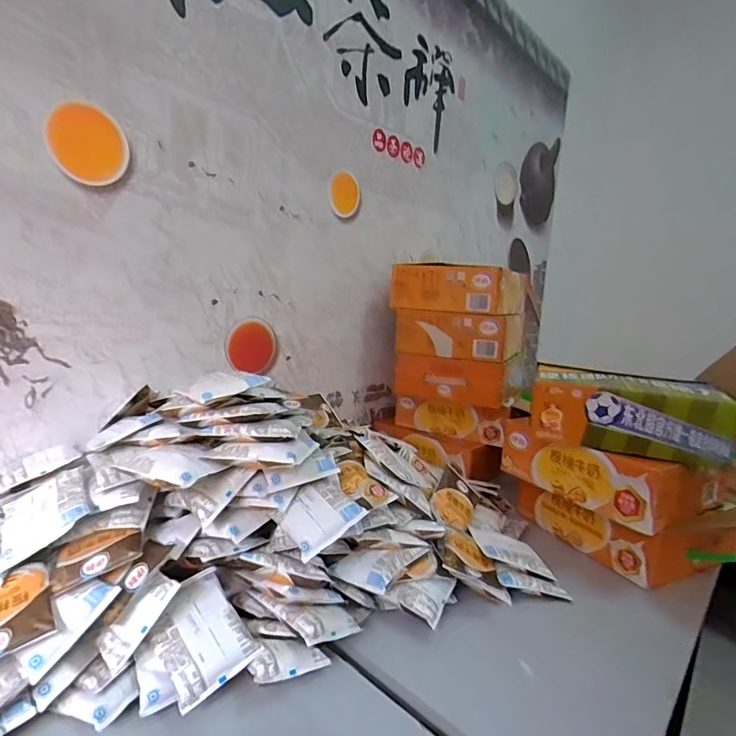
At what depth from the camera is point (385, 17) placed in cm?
113.0

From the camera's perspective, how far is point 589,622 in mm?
714

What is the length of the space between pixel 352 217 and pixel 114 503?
2.720ft

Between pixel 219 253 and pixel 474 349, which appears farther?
pixel 474 349

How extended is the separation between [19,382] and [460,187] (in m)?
1.29

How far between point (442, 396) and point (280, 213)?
580 mm

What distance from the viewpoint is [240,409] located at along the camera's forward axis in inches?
24.71

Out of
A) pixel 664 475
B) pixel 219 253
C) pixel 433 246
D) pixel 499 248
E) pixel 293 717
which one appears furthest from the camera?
pixel 499 248

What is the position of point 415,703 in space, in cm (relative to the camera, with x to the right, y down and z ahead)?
(5.6, 39.4, 55.3)

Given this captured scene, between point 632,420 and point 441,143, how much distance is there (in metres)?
0.98

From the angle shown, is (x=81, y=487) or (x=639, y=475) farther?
(x=639, y=475)

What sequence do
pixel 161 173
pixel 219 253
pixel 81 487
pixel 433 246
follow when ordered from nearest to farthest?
pixel 81 487, pixel 161 173, pixel 219 253, pixel 433 246

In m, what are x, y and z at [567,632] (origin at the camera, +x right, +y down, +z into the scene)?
(0.295, 0.391, 0.696)

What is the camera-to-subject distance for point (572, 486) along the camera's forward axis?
0.85 metres

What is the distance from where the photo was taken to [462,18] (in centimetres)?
135.4

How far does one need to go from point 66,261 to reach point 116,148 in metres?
0.20

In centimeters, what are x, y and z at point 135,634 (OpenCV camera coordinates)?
(-25.2, 28.9, 51.1)

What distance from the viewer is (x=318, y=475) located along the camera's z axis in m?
0.64

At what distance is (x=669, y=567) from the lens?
0.80 meters

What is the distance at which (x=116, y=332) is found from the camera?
31.23 inches

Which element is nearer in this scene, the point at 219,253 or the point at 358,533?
the point at 358,533

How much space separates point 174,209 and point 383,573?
693 millimetres

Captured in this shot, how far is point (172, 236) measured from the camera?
835 mm
